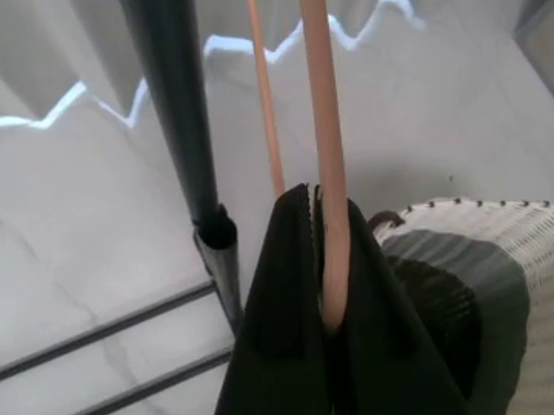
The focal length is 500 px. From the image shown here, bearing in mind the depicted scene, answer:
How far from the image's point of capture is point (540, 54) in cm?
125.6

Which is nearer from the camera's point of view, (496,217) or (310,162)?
(496,217)

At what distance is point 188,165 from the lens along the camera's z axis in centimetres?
20.3

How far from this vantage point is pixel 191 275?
1053 millimetres

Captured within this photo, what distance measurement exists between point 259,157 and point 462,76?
1.835 ft

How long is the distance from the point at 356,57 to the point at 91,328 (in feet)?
2.88

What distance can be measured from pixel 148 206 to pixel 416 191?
0.61 meters

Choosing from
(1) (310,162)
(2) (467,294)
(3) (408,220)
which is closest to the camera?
(3) (408,220)

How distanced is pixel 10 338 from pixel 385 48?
108.4 cm

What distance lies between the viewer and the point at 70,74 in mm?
1057

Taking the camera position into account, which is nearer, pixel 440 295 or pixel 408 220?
pixel 408 220

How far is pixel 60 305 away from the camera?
3.323ft

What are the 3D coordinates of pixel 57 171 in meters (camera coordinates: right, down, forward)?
(-0.489, -0.081, 1.091)

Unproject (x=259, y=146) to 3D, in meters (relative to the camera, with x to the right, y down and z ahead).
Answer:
(-0.044, -0.142, 1.159)

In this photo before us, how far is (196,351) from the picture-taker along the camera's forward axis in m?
1.01

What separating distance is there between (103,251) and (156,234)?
4.54 inches

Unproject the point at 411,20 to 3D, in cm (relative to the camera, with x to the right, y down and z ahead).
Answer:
(34.2, -47.9, 128.1)

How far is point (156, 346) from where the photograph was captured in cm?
100.5

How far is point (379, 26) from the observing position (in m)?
1.27

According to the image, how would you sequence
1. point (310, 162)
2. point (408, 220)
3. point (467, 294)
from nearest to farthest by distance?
point (408, 220) → point (467, 294) → point (310, 162)

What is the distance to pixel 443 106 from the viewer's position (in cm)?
122.8

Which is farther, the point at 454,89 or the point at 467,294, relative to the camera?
the point at 454,89

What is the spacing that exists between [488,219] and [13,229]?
36.63 inches
